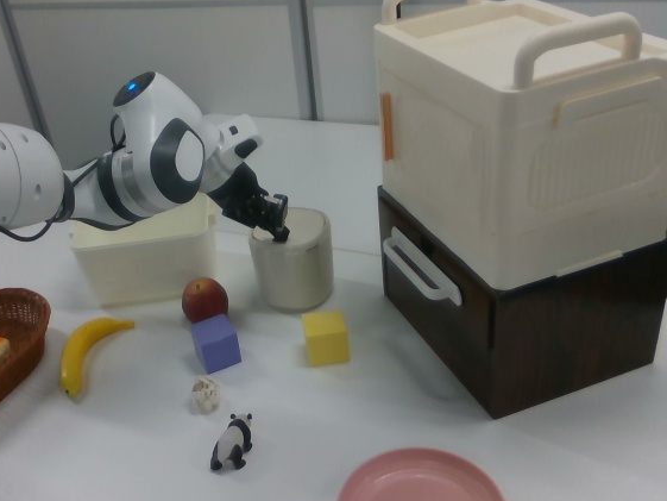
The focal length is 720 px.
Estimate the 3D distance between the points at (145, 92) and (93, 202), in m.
0.158
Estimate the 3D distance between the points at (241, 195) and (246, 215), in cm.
6.9
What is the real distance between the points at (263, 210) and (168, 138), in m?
0.234
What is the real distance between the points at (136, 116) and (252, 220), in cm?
28.1
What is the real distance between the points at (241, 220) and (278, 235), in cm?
6.3
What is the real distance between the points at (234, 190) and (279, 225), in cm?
10.9
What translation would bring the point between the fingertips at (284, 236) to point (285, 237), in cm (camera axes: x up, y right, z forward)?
-0.3, 0.2, -1.4
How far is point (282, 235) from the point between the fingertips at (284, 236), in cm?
1.9
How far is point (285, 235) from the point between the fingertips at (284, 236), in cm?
2.1
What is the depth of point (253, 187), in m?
1.065
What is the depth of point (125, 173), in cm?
90.6
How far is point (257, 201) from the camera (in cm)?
107.8
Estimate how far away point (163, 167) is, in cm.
89.1
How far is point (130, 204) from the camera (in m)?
0.924
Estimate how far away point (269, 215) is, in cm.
112.2
